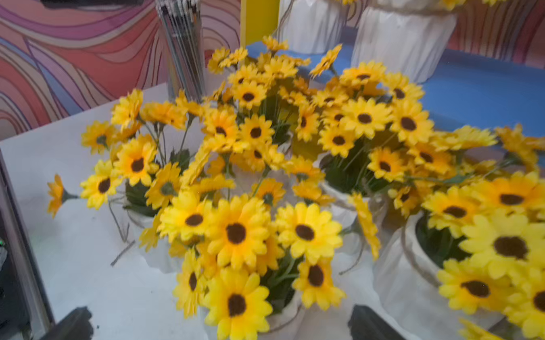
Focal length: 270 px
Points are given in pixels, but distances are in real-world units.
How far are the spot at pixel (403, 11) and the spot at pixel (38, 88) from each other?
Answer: 61.3 cm
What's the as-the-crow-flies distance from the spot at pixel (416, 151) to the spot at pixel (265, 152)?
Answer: 12.5 cm
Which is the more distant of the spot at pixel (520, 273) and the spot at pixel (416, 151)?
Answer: the spot at pixel (416, 151)
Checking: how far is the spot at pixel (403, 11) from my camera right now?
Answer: 30.3 cm
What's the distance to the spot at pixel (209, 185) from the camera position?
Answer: 18.8 cm
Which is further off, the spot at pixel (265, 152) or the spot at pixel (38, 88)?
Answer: the spot at pixel (38, 88)
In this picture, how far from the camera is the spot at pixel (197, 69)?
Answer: 53.2 cm
